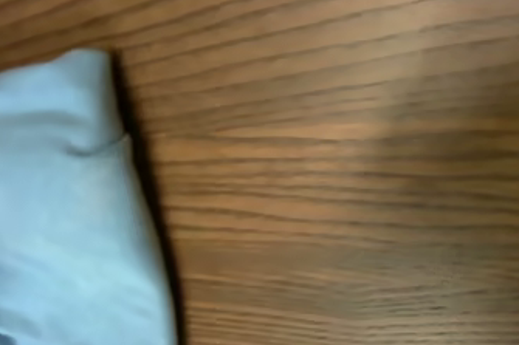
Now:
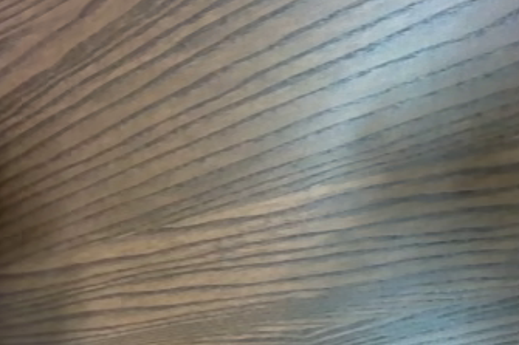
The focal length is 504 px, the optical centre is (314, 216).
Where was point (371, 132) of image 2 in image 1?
[495, 64]
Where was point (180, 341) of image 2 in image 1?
[199, 269]
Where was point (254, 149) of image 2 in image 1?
[342, 58]
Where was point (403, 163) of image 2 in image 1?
out of view
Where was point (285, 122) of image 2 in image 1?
[390, 32]
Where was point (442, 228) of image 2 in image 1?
out of view
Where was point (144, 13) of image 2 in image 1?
out of view
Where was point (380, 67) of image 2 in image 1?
out of view
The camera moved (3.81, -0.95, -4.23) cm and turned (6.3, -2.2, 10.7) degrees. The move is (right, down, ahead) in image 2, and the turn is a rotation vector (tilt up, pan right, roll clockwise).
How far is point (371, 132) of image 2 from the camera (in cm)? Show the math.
Match in image 1: (495, 64)
Lens distortion: small
With the camera's turn undone = (495, 64) rotated by (-6.3, 2.2, -10.7) degrees = (485, 89)
Disparity in x = 485 − 371 = 114 px
Pixels from centre = 485 − 314 = 171 px
Depth = (focal length × move right − pixels from centre × move ahead) / disparity = (504 × 3.81 − 171 × (-4.23)) / 114 = (1920.24 − (-723.33)) / 114 = 2643.57 / 114 = 23.2 cm
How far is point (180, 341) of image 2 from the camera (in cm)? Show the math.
Match in image 1: (199, 269)
Lens distortion: small
With the camera's turn undone = (199, 269) rotated by (-6.3, 2.2, -10.7) degrees = (234, 344)
Disparity in x = 234 − 180 = 54 px
Pixels from centre = 234 − 314 = -80 px
Depth = (focal length × move right − pixels from centre × move ahead) / disparity = (504 × 3.81 − (-80) × (-4.23)) / 54 = (1920.24 − 338.4) / 54 = 1581.84 / 54 = 29.3 cm
